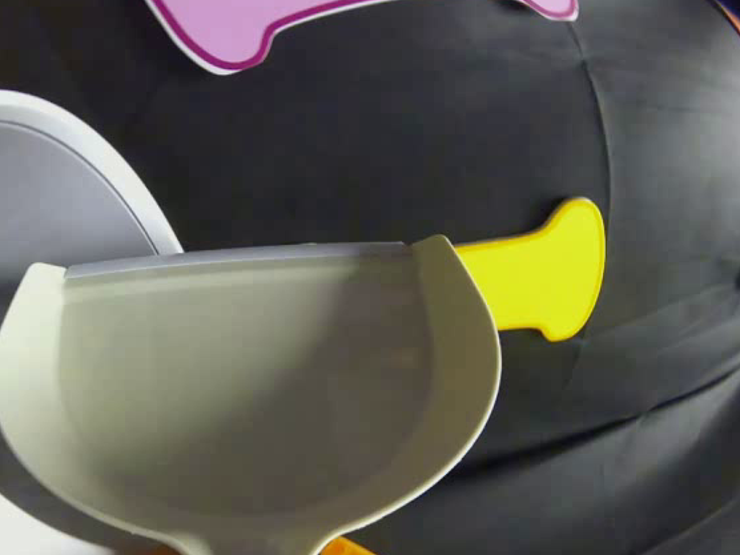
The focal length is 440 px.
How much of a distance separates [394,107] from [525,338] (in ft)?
0.945

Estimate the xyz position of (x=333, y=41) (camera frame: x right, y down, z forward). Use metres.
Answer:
(-0.011, -0.181, 0.246)

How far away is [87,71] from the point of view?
0.737 ft

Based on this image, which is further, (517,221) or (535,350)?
(535,350)

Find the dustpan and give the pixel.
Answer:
(254, 389)

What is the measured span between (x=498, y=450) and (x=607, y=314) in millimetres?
280

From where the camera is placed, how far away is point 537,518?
1.804 ft

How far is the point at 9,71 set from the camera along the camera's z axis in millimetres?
205

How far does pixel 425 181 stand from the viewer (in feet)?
1.035

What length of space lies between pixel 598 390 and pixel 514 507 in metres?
0.247

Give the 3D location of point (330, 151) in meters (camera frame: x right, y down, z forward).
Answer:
(-0.023, -0.102, 0.292)

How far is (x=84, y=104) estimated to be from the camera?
0.782 feet

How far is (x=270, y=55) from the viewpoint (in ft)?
0.804

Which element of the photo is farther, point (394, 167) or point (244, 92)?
point (394, 167)

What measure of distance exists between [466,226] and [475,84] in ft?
0.427

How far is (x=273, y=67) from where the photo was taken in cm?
25.0

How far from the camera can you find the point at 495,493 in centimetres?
56.3

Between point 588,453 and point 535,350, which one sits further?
point 588,453
